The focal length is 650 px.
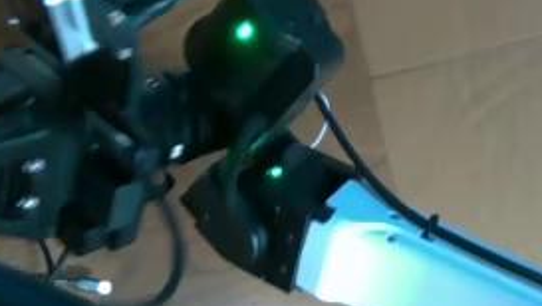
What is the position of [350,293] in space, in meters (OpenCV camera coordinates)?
(0.044, 0.076, 0.348)

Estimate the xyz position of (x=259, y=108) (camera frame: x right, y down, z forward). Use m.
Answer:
(-0.005, -0.024, 0.348)

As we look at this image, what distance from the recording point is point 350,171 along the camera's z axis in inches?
15.55

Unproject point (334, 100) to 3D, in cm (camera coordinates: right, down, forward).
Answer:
(9.2, -7.4, 90.2)

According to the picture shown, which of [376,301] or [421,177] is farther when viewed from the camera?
[421,177]

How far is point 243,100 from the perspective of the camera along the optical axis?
34.7 centimetres

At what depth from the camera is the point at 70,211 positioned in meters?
0.317

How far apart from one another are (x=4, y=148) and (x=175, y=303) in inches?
14.08

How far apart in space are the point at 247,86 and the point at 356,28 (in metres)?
0.683

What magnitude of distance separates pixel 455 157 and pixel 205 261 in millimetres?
460

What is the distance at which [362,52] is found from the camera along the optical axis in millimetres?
996

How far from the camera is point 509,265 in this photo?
343 mm

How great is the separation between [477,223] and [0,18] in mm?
699

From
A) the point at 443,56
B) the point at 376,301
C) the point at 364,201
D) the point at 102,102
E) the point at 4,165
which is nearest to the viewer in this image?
the point at 4,165

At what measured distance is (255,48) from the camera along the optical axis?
1.084 ft

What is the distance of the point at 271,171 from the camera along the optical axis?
0.381m

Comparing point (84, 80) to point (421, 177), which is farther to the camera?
point (421, 177)

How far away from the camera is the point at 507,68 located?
87.6 cm

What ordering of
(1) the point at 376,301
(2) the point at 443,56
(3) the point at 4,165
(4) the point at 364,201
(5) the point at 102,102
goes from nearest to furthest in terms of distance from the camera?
(3) the point at 4,165 → (5) the point at 102,102 → (1) the point at 376,301 → (4) the point at 364,201 → (2) the point at 443,56

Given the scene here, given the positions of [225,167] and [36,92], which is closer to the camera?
[36,92]

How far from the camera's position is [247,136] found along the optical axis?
0.353 metres

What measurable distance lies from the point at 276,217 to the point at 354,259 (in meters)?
0.048

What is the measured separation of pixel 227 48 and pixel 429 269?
6.09 inches
